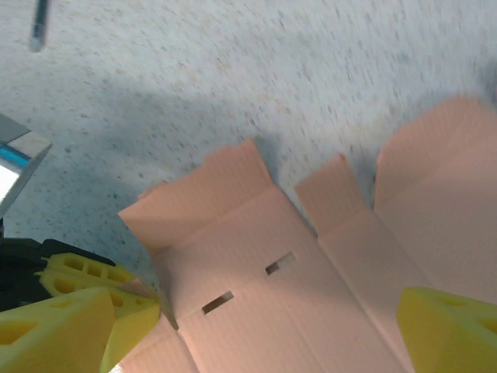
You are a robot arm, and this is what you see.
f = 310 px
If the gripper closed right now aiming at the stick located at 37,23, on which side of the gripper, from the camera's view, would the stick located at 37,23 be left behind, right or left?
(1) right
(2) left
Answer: 2
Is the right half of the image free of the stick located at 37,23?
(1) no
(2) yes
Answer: 2
